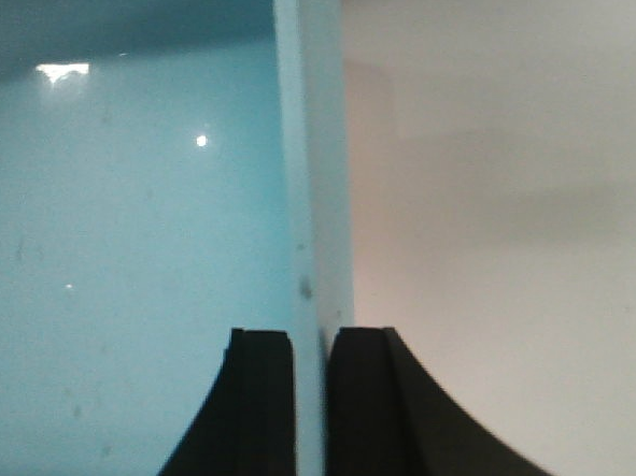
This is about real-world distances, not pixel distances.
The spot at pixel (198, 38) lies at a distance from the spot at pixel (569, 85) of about 17.2 centimeters.
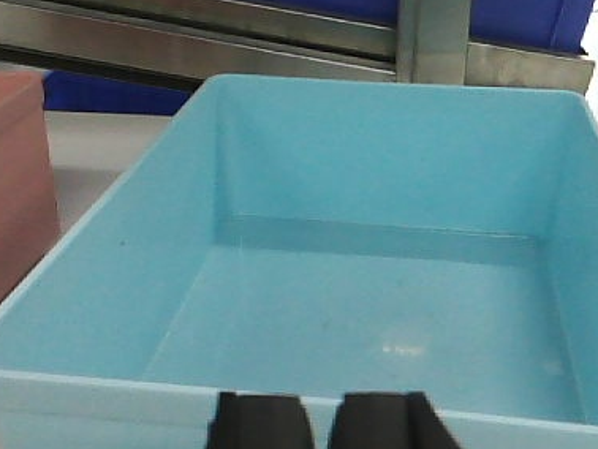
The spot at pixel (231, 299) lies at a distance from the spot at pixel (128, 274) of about 10.0 centimeters.
